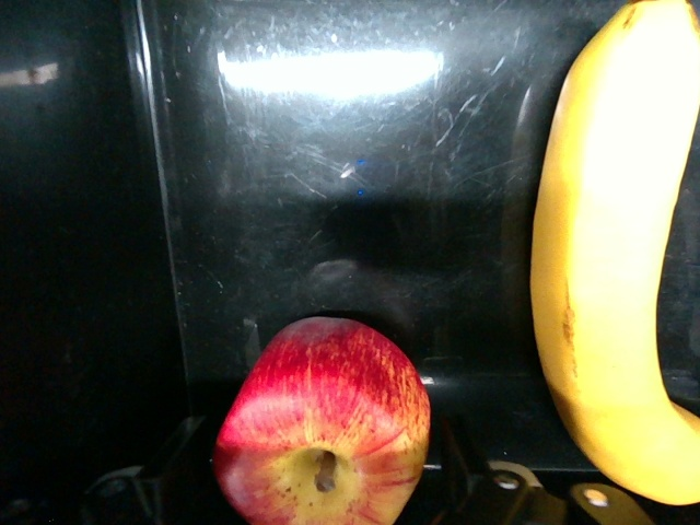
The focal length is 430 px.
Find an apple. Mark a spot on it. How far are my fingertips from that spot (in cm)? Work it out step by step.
Where the fingertips would meet: pixel (326, 427), depth ≈ 16.4 cm
Apple: pixel (322, 442), depth ≈ 11.4 cm
Ahead = object depth − fingertip depth = 11.4 − 16.4 = -5.0 cm
Right of the fingertips ≈ 0.2 cm
Down from the fingertips ≈ -1.5 cm
Total distance = √(ahead² + right² + down²) = √((-5.0)² + 0.2² + (-1.5)²) = 5.2 cm
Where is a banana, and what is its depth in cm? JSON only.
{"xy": [626, 115], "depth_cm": 11.7}
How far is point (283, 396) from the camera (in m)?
0.116
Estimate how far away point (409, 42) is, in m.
0.145
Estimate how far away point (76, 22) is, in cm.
12.1
